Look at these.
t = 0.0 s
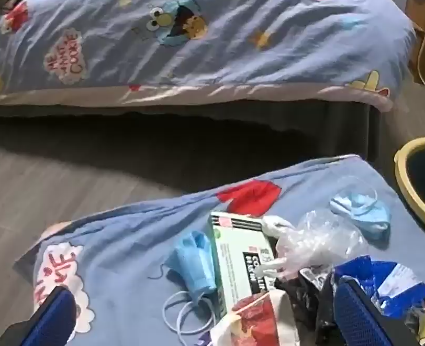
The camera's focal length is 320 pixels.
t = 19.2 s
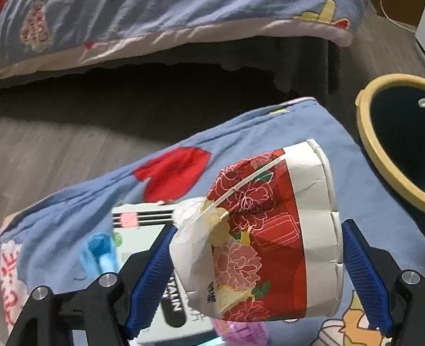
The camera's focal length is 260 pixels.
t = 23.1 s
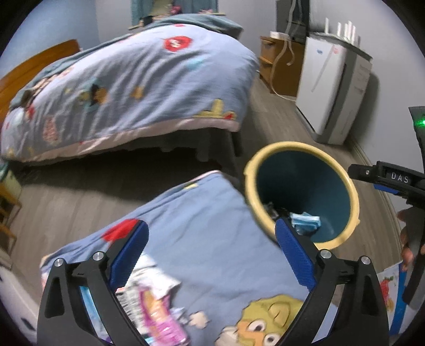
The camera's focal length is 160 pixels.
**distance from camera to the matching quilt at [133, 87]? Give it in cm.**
35.7 cm.

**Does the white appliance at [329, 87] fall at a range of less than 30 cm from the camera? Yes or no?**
No.

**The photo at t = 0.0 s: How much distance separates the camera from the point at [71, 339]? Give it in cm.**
28.8 cm.

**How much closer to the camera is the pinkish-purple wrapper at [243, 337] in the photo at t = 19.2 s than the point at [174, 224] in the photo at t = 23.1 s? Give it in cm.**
8.4 cm.

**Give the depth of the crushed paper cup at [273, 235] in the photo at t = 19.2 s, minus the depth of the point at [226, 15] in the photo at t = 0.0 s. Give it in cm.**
-51.8 cm.

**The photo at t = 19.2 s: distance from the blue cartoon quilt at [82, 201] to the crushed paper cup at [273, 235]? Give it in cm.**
25.7 cm.

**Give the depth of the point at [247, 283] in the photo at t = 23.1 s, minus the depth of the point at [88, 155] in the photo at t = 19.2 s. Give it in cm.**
-44.9 cm.

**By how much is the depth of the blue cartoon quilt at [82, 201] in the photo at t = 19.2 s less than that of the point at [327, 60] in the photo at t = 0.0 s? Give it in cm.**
23.3 cm.

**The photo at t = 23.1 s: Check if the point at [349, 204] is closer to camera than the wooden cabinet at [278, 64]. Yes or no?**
Yes.

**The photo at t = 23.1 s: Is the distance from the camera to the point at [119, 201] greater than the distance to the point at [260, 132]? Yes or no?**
No.

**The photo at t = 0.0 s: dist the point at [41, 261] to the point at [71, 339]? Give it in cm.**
12.8 cm.

